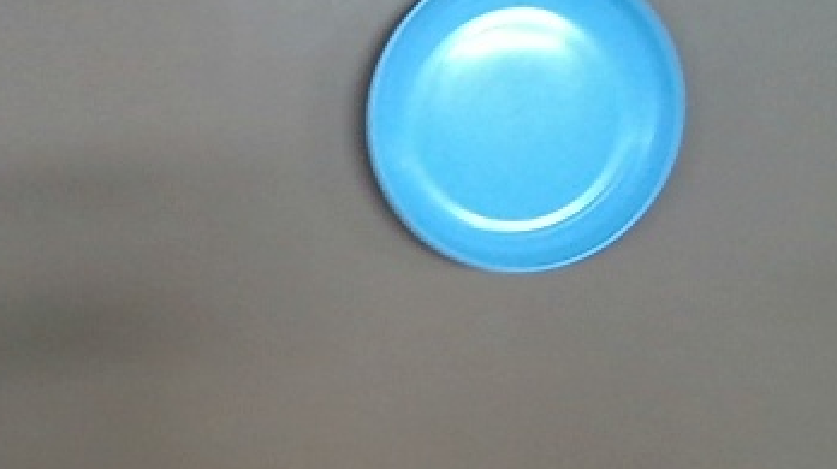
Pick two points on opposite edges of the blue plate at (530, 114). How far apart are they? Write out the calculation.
Actual size ≈ 19.9 cm
Edge pixels: (364, 115), (684, 115)
Apparent size = 684 - 364 = 320 px
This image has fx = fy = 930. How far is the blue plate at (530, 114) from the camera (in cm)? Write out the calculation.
Depth = focal length × actual size / apparent size = 930 × 19.9 / 320 = 57.8 cm
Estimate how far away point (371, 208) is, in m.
0.61
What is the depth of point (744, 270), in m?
0.62
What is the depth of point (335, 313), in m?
0.62
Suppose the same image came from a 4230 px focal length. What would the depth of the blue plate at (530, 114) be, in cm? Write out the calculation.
Depth = focal length × actual size / apparent size = 4230 × 19.9 / 320 = 263.1 cm
